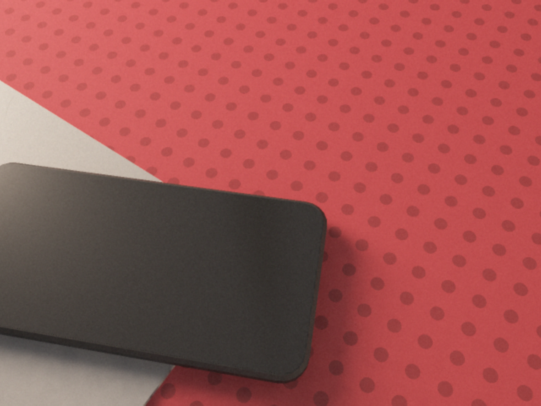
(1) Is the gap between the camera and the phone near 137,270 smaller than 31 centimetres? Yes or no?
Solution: Yes
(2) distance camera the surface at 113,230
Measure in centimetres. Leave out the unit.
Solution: 20.3
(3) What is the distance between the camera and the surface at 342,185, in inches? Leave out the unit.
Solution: 8.7
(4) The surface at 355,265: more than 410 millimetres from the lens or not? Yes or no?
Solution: No
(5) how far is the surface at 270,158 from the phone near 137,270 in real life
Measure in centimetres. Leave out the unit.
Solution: 7.7
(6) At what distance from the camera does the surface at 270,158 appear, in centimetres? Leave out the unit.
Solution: 22.9
